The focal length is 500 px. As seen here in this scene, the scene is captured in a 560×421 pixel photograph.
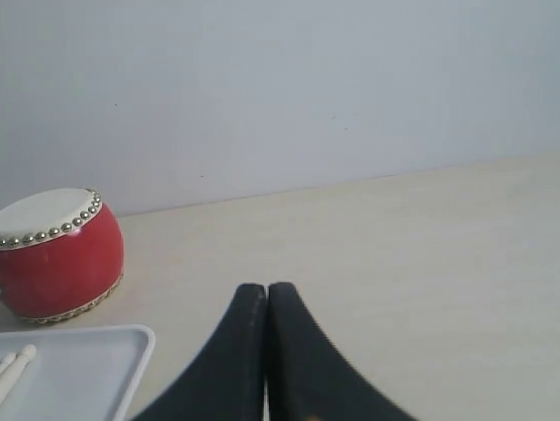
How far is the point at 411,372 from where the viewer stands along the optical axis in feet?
1.27

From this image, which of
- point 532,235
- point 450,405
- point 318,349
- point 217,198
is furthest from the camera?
point 217,198

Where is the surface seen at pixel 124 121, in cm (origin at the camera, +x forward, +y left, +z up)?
(65.2, 20.6, 11.8)

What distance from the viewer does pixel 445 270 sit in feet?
1.62

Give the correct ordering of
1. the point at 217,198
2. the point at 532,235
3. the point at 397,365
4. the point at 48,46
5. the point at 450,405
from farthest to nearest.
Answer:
the point at 217,198
the point at 48,46
the point at 532,235
the point at 397,365
the point at 450,405

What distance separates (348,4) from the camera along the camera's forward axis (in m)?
0.59

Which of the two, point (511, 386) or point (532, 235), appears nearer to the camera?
point (511, 386)

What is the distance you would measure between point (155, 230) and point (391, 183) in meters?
0.33

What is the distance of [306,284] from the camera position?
0.50m

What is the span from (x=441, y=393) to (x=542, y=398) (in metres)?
0.07

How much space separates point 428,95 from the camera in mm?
653

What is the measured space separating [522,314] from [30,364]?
42.7 centimetres

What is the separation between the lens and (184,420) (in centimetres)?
6.7

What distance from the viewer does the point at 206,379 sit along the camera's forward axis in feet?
0.26

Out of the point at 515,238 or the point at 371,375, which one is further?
the point at 515,238

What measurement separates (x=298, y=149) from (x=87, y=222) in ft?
0.99

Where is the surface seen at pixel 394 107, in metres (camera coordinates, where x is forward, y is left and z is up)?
(0.659, -0.151, 0.136)

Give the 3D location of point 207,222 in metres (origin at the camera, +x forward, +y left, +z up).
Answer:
(0.657, 0.096, -0.015)

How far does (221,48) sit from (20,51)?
24.8cm

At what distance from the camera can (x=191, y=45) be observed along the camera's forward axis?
0.61 meters

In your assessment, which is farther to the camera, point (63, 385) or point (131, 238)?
point (131, 238)

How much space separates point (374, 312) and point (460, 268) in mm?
104

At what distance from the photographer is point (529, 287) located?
0.46m
